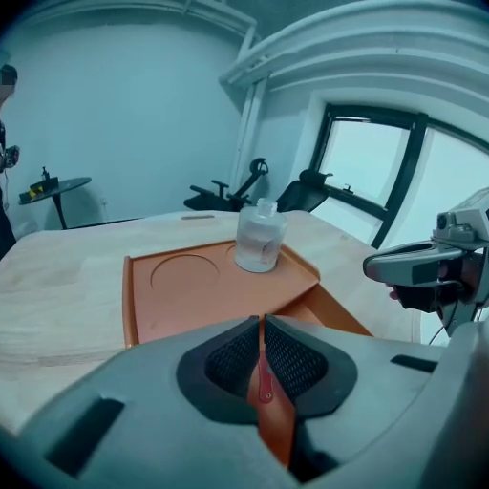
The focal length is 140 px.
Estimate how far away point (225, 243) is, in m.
0.238
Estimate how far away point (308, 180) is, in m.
1.135
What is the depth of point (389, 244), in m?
0.961
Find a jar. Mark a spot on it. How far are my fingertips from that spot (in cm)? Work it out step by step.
Where the fingertips would meet: at (266, 311), depth ~ 11.0 cm
Jar: at (259, 239), depth ~ 17.0 cm
Forward = object depth - fingertip depth = 17.0 - 11.0 = 6.0 cm
Right of the fingertips ~ -0.4 cm
Down from the fingertips ~ -6.0 cm
Straight-line distance = sqrt(forward**2 + right**2 + down**2) = sqrt(6.0**2 + (-0.4)**2 + (-6.0)**2) = 8.5 cm
